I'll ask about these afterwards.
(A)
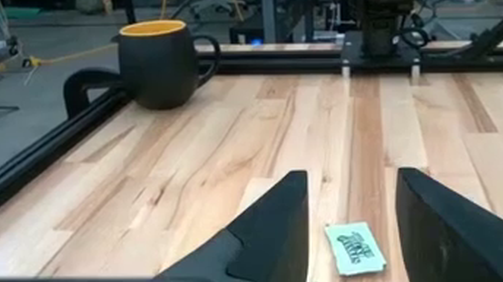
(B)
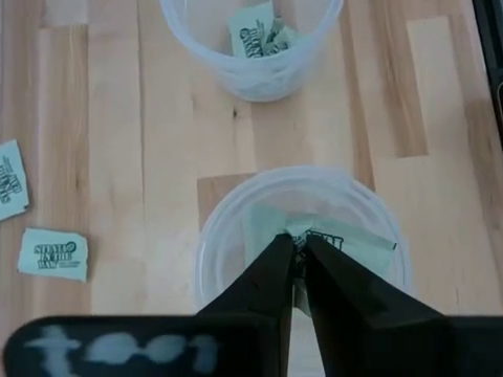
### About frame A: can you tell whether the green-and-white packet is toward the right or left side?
Right

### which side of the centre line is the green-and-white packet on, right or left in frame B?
Left

